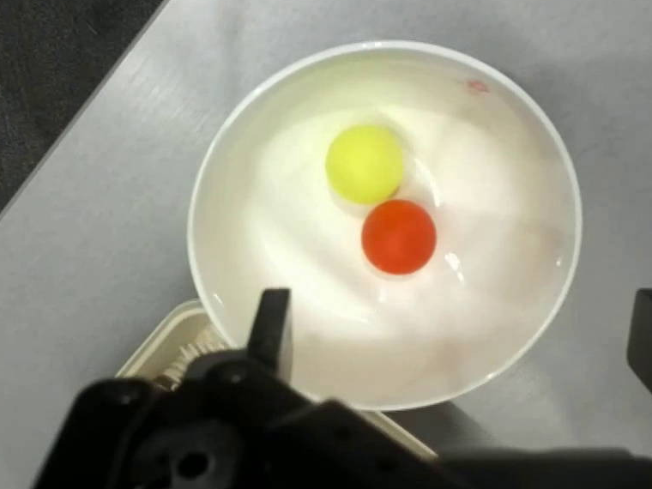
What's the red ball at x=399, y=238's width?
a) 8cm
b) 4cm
b
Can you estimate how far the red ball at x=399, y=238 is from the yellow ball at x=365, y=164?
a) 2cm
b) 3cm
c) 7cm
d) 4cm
d
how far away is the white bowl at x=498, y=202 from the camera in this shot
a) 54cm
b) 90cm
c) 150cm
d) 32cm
d
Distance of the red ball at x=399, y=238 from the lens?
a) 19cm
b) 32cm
b
